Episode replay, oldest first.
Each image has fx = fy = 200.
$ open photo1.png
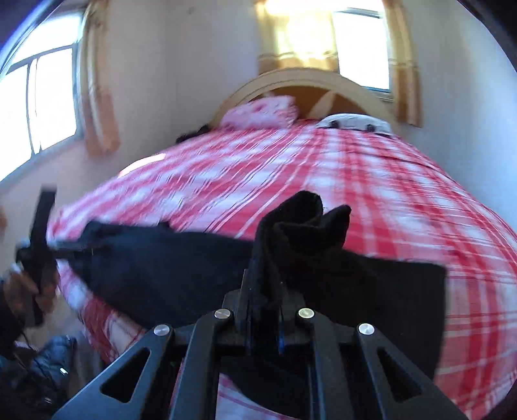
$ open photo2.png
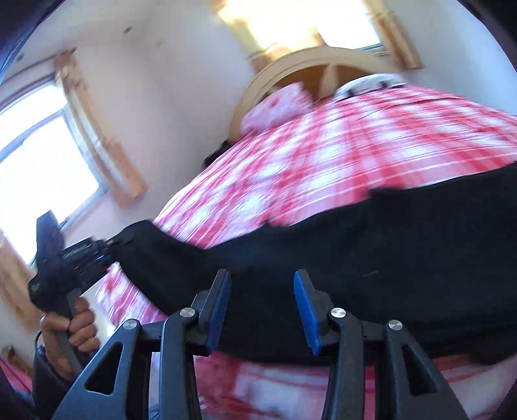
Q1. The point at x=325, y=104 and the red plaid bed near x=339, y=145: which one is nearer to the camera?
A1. The red plaid bed near x=339, y=145

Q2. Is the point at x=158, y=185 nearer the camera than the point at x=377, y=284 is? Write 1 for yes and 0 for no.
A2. 0

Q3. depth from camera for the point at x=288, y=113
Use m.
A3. 1.17 meters

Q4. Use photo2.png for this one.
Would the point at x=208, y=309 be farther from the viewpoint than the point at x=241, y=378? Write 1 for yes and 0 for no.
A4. 0

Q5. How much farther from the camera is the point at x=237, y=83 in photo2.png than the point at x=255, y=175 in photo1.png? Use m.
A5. 1.05 meters

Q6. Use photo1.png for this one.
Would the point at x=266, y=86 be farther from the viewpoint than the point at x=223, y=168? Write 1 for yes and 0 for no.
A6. 1

